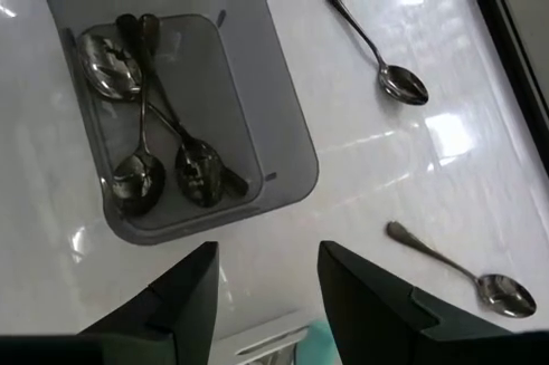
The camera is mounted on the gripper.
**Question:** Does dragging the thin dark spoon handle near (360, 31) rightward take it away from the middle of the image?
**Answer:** Yes.

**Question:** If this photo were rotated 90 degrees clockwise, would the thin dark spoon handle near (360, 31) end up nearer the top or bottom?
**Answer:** Bottom.

